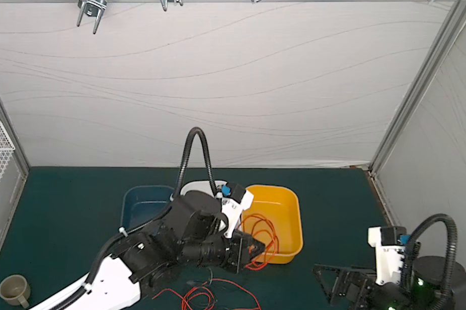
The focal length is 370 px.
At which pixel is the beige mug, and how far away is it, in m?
(13, 289), 0.930 m
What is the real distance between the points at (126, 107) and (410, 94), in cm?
81.3
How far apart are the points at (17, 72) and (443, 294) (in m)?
1.05
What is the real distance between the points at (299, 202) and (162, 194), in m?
0.40
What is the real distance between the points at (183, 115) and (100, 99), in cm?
24.5
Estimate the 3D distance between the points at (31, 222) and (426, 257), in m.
0.99
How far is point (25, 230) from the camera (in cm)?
107.8
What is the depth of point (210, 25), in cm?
90.0
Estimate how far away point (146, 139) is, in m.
1.17
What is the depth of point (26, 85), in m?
1.01
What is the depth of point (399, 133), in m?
1.13
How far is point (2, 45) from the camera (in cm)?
93.6
